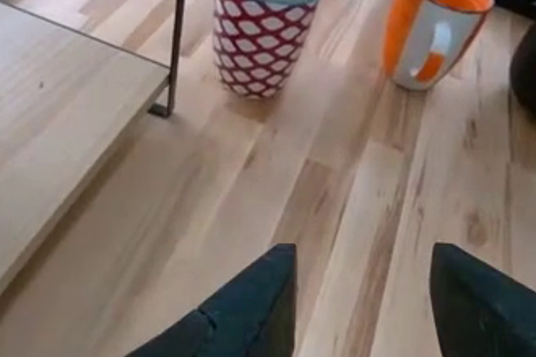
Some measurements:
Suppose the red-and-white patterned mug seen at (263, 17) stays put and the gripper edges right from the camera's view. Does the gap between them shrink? No
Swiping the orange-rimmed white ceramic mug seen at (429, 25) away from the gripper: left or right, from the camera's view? Right
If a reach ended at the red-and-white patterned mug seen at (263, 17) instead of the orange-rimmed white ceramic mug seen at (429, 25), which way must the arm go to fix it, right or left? Right
